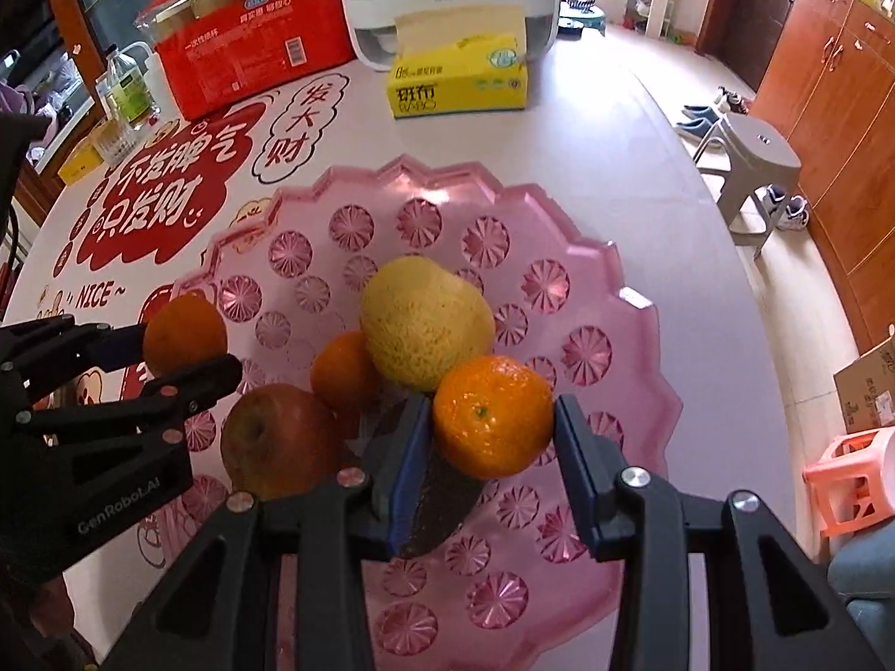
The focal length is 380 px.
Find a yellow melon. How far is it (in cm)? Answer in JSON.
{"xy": [426, 322], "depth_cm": 15.1}
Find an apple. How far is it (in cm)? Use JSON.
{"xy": [280, 440], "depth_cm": 14.0}
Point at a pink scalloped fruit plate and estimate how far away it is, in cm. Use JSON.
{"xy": [512, 586], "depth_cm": 13.0}
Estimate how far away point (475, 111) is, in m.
0.349
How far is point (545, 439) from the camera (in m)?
0.108
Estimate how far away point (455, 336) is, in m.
0.154
